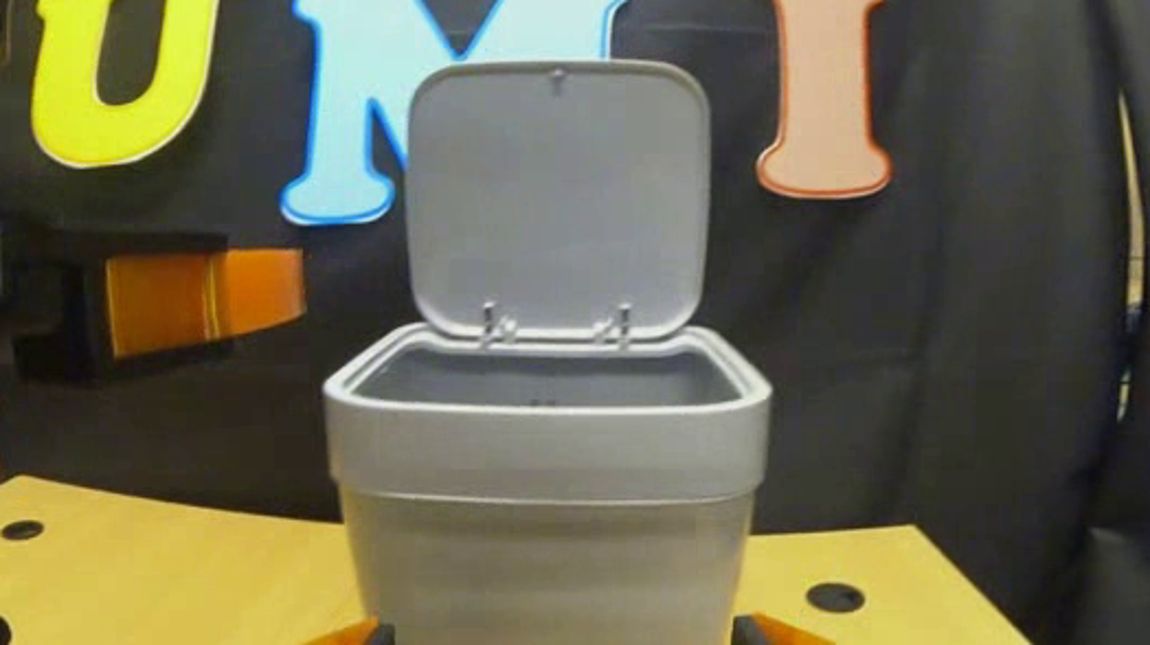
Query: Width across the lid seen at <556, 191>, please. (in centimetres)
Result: Around 19.2 centimetres, I'd say.
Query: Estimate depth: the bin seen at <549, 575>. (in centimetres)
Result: It's about 28.1 centimetres away.
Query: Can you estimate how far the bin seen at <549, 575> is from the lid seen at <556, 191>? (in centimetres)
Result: Roughly 26.3 centimetres in a straight line.
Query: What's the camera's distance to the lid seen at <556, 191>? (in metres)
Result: Around 0.431 metres.
